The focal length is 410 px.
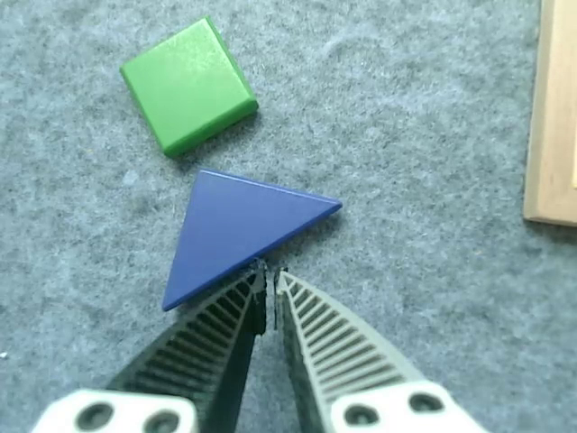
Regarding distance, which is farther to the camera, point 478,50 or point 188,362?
point 478,50

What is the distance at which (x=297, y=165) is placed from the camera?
0.450 ft

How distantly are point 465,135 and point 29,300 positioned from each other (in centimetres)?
15.7

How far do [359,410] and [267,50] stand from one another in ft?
0.387

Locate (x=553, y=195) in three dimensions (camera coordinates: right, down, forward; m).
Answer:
(0.078, -0.006, 0.120)

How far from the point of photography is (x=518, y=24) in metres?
0.135

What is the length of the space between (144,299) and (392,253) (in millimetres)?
83

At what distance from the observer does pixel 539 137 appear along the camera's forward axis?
0.409 feet

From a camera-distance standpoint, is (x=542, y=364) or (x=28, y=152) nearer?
(x=542, y=364)

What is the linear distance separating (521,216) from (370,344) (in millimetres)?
73

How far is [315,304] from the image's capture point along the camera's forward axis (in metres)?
0.108

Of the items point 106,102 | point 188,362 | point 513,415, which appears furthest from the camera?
point 106,102

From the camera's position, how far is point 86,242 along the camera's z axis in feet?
0.463

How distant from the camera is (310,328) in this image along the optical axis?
0.316ft

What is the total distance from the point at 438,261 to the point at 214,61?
0.097 m

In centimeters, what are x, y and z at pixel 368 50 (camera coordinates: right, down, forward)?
(2.7, -5.6, 13.9)

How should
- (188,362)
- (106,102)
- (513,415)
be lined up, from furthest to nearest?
(106,102)
(513,415)
(188,362)

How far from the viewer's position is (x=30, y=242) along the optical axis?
143 mm

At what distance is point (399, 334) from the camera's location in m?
0.129

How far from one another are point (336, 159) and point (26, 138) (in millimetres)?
112

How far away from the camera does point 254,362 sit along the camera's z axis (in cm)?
13.1

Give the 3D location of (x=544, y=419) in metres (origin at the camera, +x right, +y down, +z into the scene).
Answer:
(0.077, 0.061, 0.122)
